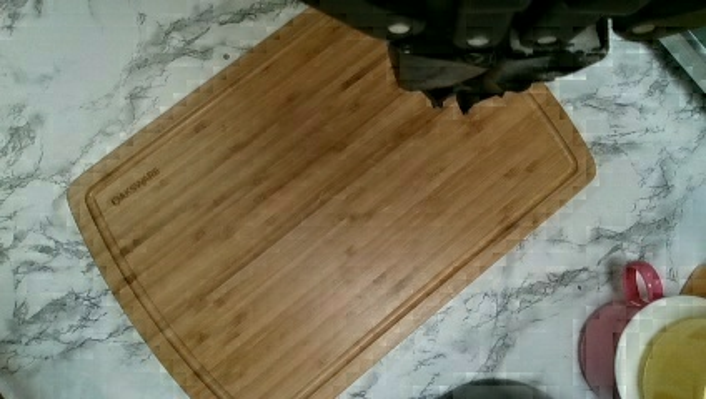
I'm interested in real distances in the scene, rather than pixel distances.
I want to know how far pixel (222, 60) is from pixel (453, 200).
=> 260 millimeters
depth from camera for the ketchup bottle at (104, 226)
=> not found
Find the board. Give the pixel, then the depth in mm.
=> (317, 225), 458 millimeters
